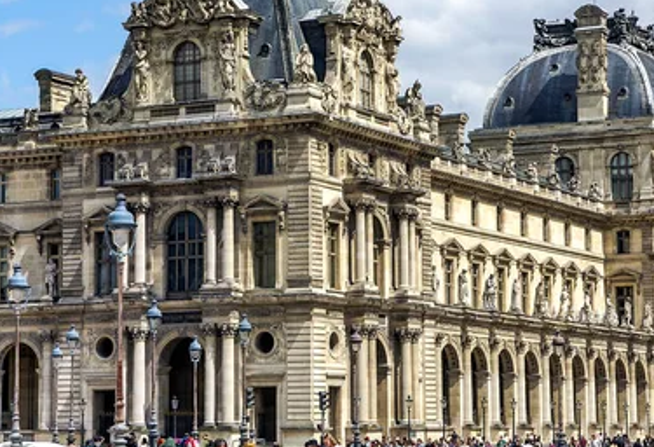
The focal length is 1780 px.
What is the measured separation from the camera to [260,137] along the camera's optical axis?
2907 inches

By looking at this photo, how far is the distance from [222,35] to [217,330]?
12328 millimetres

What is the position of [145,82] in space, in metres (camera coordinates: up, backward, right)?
(5.99, -75.88, -7.74)

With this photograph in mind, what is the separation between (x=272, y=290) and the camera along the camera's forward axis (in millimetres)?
72986

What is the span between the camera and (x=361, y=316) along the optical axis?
75.6 meters

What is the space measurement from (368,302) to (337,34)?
1155 cm

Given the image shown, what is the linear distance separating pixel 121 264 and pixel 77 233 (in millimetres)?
35327

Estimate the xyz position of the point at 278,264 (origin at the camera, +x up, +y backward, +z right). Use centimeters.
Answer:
(-168, -7303, -200)

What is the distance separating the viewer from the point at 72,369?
7643 cm

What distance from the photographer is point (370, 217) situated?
7631cm

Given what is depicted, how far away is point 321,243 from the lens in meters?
73.2

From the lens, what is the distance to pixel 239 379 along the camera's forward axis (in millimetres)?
72349

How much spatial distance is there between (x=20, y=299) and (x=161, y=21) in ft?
60.5

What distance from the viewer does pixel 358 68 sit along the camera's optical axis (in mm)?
77665

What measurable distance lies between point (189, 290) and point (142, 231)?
3.23 metres

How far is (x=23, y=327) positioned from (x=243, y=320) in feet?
46.1

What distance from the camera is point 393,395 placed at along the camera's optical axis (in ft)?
256

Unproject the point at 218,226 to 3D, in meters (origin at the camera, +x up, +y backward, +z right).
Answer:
(-0.11, -73.58, -4.47)
